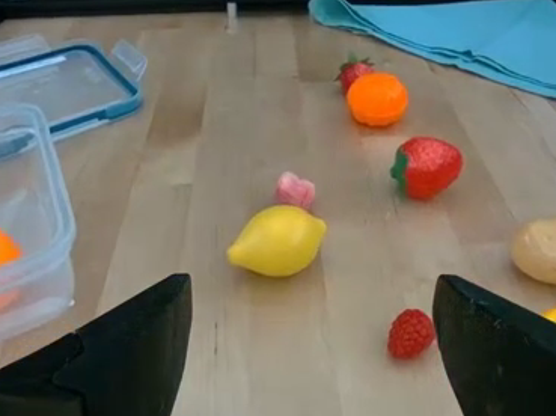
### Subtracting the camera distance of the orange toy fruit at x=378, y=92 from that of the red strawberry at x=412, y=327, is the result positive or negative?
negative

### Suppose the red strawberry at x=412, y=327 and the orange toy fruit at x=378, y=92 were aligned directly in front of the lens, one behind the other. Which would hide the other, the orange toy fruit at x=378, y=92 or the red strawberry at x=412, y=327?
the red strawberry

